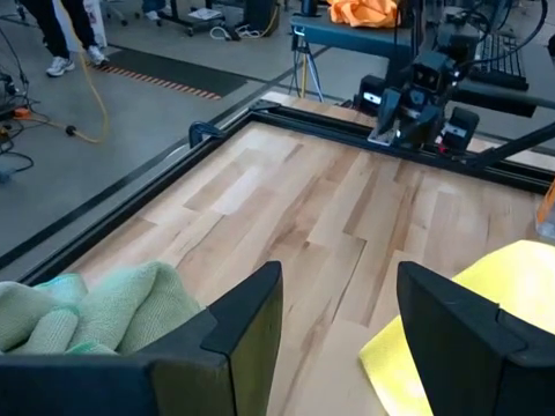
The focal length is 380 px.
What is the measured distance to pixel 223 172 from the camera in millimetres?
730

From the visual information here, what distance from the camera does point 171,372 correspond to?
0.132 feet

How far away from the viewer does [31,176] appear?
88.38 inches

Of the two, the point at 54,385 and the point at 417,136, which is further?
the point at 417,136

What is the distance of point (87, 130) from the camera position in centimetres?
269.9

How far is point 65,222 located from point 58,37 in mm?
2517

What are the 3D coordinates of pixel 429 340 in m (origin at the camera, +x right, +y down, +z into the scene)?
(0.034, 0.030, 0.081)

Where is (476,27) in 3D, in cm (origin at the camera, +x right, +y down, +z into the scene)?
(30.3, -27.5, 54.5)

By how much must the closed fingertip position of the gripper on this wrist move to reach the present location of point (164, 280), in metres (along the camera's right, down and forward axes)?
(-0.119, 0.045, 0.236)

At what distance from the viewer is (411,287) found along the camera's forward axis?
0.091 m

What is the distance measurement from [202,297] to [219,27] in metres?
4.740

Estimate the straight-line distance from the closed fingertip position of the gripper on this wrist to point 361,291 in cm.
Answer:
42.2

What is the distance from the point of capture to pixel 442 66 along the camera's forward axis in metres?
0.506

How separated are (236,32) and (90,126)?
2487 millimetres

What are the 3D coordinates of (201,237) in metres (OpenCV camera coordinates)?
(-0.115, 0.045, 0.588)

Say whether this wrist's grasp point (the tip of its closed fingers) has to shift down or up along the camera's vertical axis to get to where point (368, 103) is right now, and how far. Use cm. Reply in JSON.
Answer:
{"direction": "up", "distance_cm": 19.1}

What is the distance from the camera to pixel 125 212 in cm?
61.7

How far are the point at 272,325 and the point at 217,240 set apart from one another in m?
0.505

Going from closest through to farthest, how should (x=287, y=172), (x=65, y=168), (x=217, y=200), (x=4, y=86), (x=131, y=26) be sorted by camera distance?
(x=217, y=200) → (x=287, y=172) → (x=65, y=168) → (x=4, y=86) → (x=131, y=26)

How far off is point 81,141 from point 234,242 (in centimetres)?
238.1

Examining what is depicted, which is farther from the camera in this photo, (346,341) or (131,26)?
(131,26)

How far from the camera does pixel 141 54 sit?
3.927m

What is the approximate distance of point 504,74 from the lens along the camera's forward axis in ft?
3.191

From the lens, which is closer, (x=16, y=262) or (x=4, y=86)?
(x=16, y=262)

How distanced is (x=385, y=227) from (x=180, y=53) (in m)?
3.960

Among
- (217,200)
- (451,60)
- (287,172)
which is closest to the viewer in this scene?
(451,60)

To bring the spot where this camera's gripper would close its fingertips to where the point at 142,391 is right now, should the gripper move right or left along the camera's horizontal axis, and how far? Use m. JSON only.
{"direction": "left", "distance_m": 0.032}
